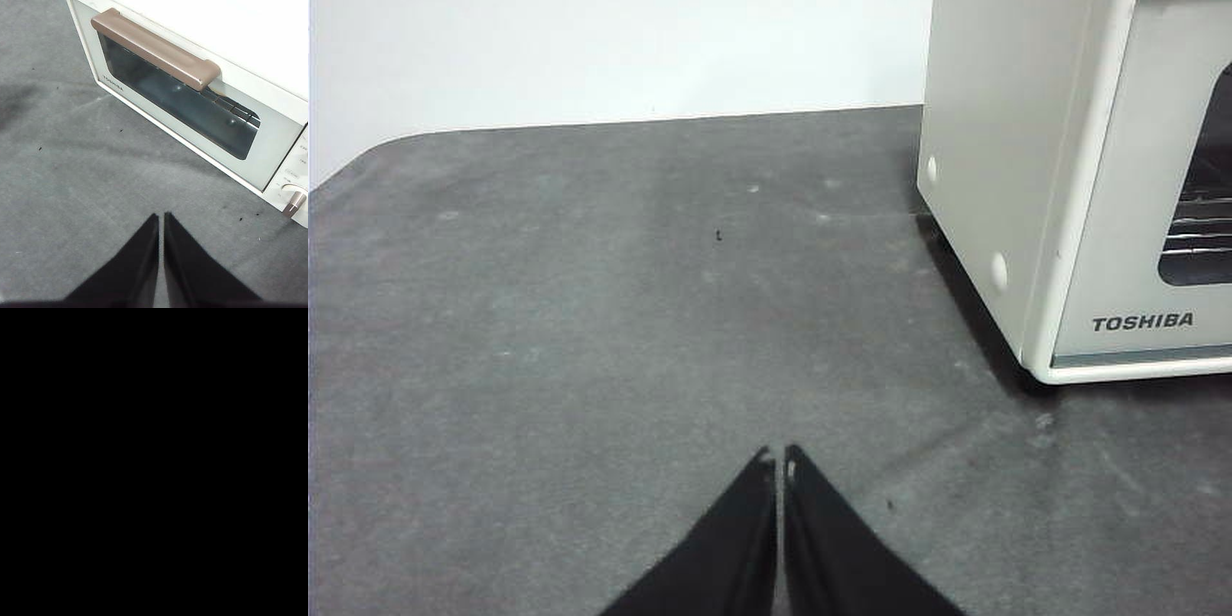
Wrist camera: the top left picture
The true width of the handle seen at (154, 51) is 0.024 m.
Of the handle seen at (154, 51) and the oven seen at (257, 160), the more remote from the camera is the oven.
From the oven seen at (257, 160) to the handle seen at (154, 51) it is 0.156 m.
